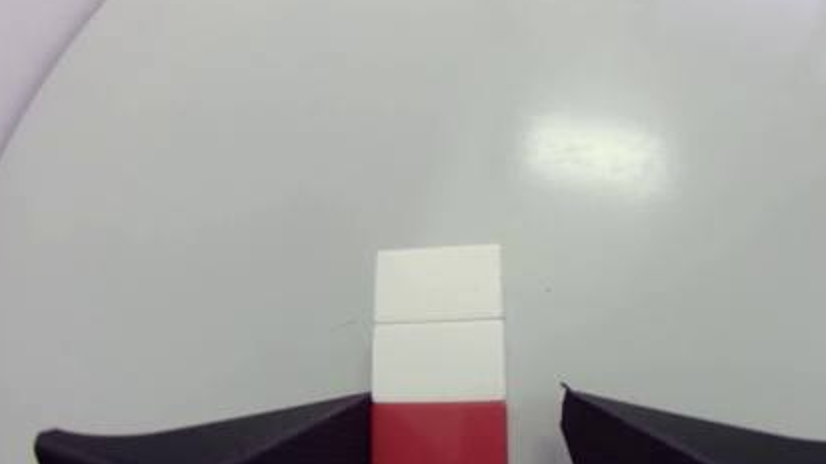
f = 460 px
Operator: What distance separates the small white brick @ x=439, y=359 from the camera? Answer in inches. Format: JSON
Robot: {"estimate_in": 4.8}
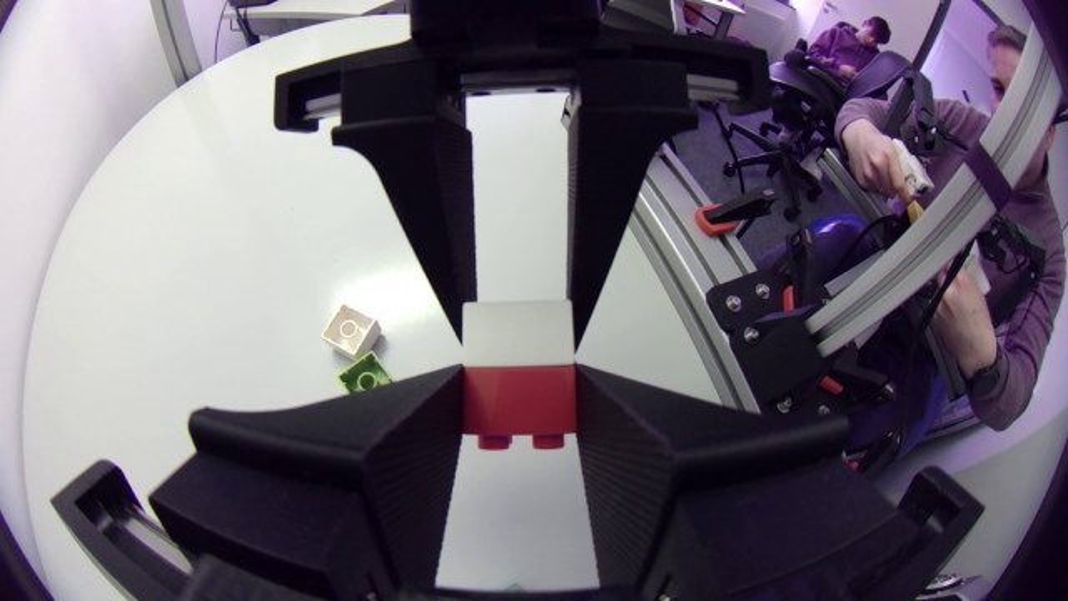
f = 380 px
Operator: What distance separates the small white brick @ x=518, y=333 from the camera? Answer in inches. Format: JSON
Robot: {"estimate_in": 4.4}
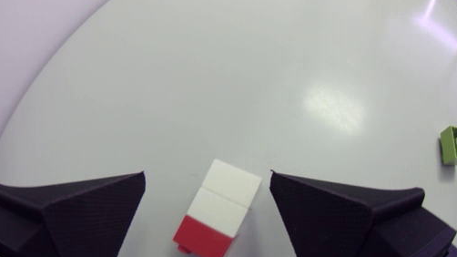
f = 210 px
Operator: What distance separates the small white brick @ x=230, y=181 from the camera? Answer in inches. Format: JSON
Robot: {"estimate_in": 4.5}
